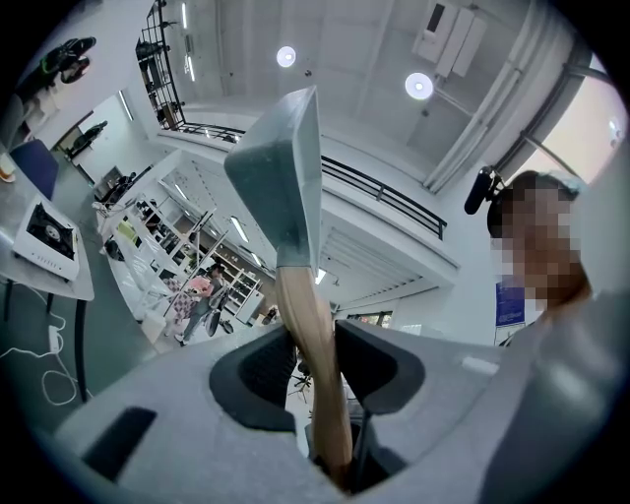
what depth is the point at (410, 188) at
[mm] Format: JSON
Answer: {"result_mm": 2789}
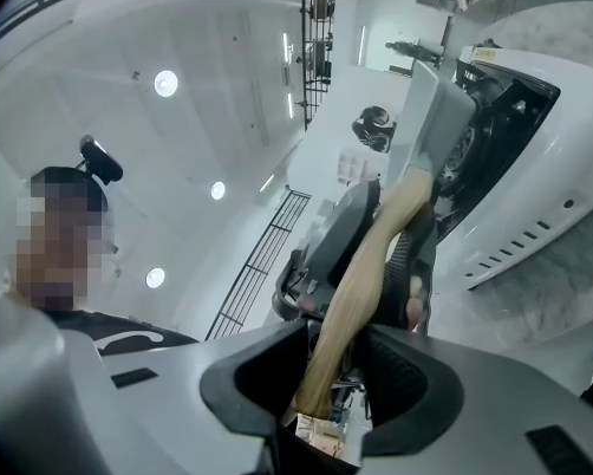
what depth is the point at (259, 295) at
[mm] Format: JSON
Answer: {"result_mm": 4265}
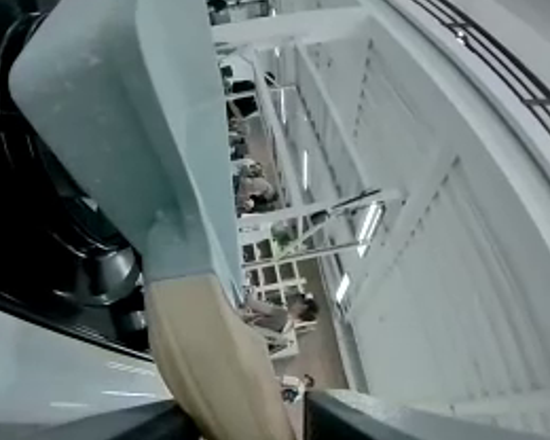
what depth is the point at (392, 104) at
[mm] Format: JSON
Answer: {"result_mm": 3305}
